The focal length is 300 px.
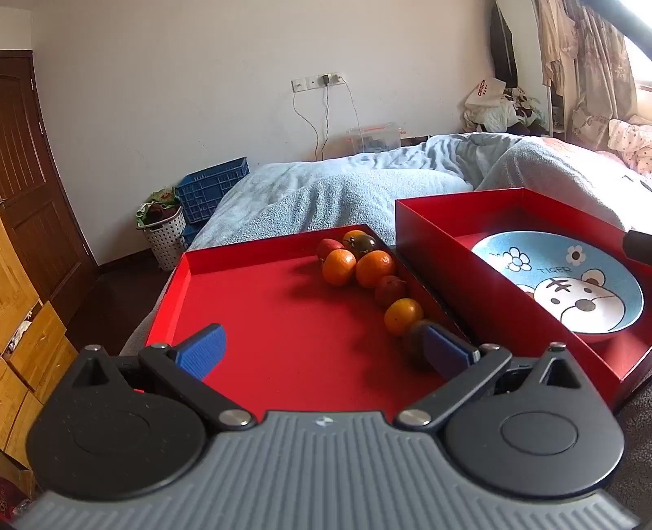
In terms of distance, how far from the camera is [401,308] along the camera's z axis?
243 millimetres

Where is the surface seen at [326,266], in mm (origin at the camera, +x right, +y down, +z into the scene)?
(1, 10, 318)

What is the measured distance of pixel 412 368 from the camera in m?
0.215

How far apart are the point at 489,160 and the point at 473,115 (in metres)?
1.560

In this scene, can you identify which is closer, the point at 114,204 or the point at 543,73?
the point at 543,73

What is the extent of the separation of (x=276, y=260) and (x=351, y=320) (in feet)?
0.473

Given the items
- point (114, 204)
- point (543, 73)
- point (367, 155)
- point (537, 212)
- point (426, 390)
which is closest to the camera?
point (426, 390)

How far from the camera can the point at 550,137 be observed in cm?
165.0

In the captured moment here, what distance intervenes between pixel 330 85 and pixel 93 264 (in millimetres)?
2260

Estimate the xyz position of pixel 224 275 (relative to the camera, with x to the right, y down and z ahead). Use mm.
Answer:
(-123, 23, 362)

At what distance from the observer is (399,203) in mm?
368

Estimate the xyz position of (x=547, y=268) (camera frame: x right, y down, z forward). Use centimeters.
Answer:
(26.7, 1.5, 29.6)

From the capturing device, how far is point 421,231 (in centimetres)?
32.2

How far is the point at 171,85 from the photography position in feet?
5.228

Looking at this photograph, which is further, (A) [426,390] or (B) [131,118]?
(B) [131,118]

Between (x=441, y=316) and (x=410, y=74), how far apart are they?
83.53 inches

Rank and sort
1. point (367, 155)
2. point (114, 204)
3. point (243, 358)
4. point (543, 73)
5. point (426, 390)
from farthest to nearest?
point (114, 204)
point (543, 73)
point (367, 155)
point (243, 358)
point (426, 390)

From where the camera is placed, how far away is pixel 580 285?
0.253m

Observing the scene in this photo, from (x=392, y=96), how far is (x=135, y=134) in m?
1.800

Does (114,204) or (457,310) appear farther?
(114,204)

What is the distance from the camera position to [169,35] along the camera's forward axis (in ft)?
4.650

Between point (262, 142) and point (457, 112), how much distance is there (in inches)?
57.60

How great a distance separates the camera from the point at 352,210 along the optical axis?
0.455 m
